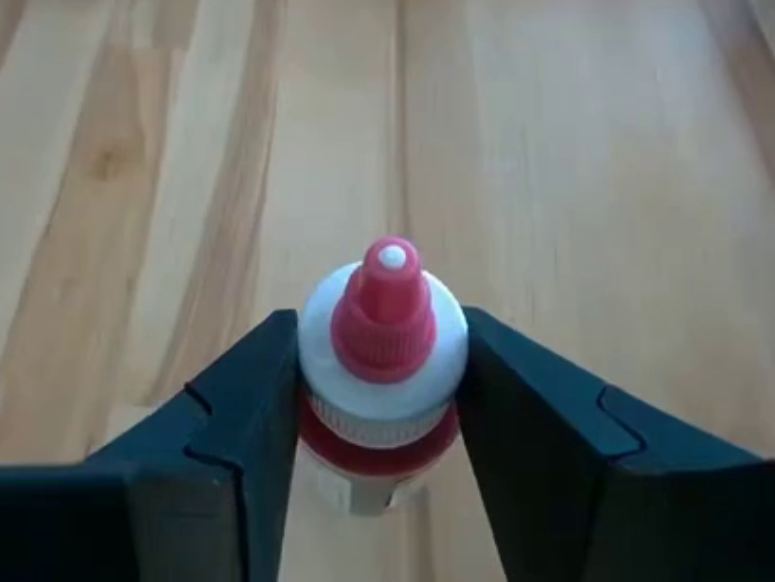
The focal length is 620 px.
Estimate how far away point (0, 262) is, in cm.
23.3
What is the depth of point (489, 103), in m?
0.261
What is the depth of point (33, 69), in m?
0.285
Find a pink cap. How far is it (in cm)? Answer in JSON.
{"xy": [381, 327], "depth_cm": 8.7}
